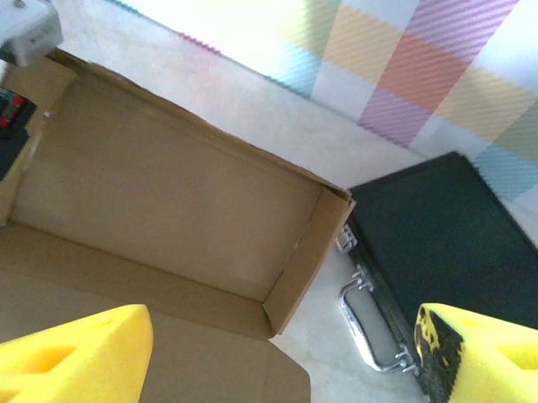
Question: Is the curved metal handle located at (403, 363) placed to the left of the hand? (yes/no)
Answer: no

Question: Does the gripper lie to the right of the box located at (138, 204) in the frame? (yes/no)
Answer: yes

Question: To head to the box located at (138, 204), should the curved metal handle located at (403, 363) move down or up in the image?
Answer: up

